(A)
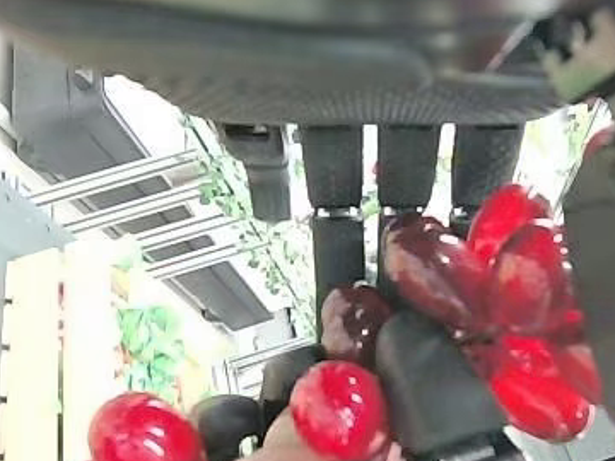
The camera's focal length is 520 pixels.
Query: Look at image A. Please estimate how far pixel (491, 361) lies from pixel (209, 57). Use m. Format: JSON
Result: {"estimate_m": 0.083}
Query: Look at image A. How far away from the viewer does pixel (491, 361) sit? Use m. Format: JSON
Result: {"estimate_m": 0.108}
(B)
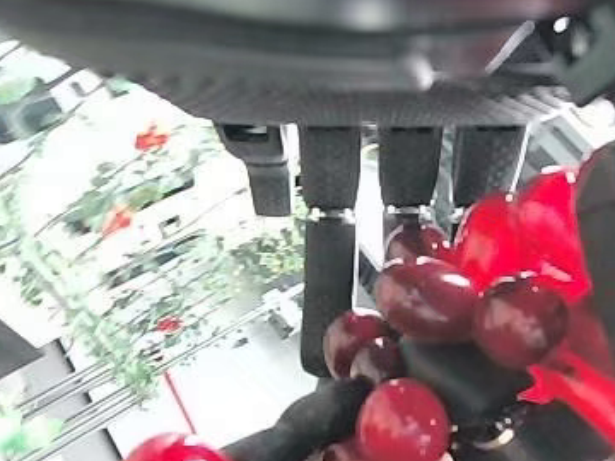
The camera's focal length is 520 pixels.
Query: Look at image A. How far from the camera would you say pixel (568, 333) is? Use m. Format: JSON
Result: {"estimate_m": 0.091}
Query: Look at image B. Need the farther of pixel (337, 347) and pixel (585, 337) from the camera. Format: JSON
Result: {"estimate": "pixel (337, 347)"}
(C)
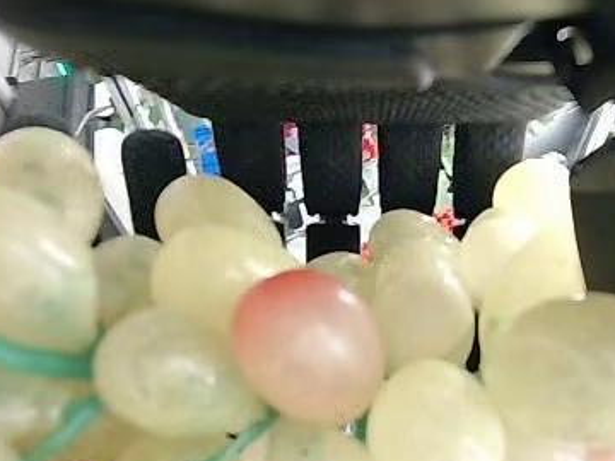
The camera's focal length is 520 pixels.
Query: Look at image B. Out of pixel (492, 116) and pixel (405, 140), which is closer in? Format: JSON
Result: {"estimate": "pixel (492, 116)"}
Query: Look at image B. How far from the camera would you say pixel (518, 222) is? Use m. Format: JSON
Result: {"estimate_m": 0.114}
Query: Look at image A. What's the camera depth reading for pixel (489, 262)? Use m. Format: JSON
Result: {"estimate_m": 0.108}
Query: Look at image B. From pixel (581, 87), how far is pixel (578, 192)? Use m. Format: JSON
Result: {"estimate_m": 0.017}
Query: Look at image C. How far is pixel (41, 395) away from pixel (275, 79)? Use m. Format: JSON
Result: {"estimate_m": 0.055}
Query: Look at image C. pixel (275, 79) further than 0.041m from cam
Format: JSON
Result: {"estimate": true}
